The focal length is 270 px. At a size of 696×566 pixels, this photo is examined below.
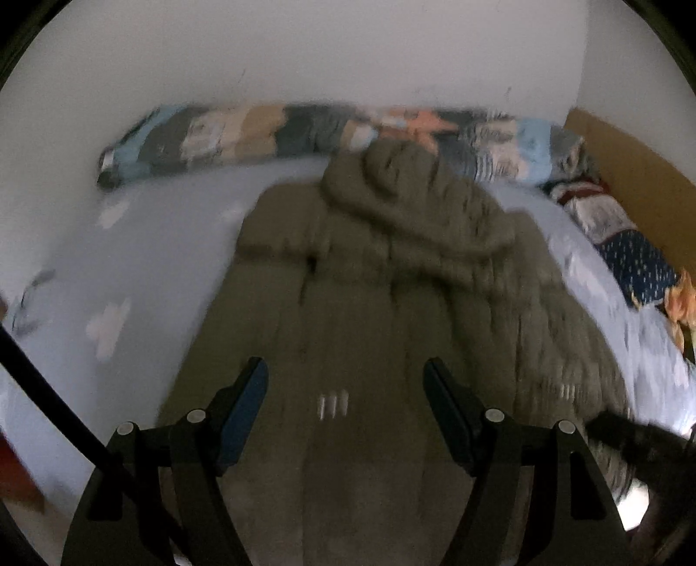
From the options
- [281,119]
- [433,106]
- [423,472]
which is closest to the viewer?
[423,472]

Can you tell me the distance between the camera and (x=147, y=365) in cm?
24.0

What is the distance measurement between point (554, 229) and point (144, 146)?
119.0 cm

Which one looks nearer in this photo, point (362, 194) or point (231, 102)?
point (362, 194)

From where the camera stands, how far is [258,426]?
0.184 meters

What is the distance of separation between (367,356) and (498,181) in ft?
2.426

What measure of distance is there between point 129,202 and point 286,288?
594mm

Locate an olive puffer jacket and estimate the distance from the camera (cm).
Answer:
(370, 304), 28.0 cm

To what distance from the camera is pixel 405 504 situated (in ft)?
0.493

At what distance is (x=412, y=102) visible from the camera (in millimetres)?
930

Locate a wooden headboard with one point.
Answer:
[630,170]

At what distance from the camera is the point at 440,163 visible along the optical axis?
0.378 meters

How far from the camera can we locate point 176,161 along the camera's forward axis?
581 mm

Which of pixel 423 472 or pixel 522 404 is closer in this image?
pixel 423 472

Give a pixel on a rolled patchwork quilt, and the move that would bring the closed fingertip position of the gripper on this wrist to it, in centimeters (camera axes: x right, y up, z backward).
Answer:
(283, 135), offset (-17.0, 44.9, -48.3)

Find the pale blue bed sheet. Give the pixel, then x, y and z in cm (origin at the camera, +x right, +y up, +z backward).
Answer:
(152, 243), at (-35.4, 8.6, -38.7)

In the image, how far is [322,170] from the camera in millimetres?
612

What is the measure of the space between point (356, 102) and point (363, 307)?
1.053 m

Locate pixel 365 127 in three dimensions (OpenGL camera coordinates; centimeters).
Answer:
(4.8, 43.6, -62.2)

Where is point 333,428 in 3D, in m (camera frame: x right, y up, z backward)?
(-0.011, -0.108, -0.191)

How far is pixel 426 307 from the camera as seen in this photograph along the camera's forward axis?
285mm
